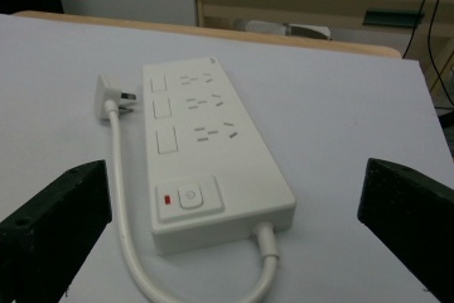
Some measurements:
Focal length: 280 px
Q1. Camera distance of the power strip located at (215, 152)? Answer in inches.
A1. 7.6 inches

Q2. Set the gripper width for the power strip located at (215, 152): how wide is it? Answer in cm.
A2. 8.3 centimetres

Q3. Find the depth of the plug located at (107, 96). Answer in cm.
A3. 24.9 centimetres

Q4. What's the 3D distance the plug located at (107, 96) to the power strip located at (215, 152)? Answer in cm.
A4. 12.2 centimetres

